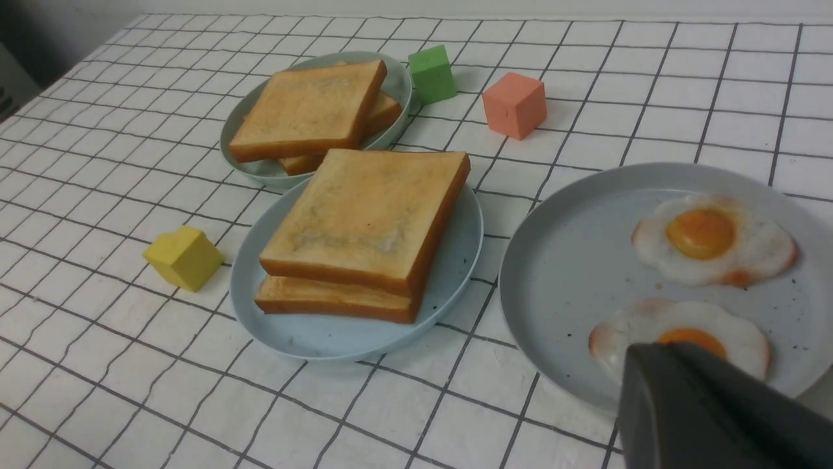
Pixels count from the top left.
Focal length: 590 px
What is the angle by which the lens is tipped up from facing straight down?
Around 46 deg.
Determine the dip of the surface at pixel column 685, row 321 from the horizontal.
Around 8 deg.
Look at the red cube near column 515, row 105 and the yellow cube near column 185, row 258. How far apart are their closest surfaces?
Around 238mm.
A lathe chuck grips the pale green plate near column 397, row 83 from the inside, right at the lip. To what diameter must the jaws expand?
Around 175mm.
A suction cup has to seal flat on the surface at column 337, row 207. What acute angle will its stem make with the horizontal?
Around 88 deg.
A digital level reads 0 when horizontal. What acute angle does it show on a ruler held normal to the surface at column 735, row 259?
Around 83 deg.
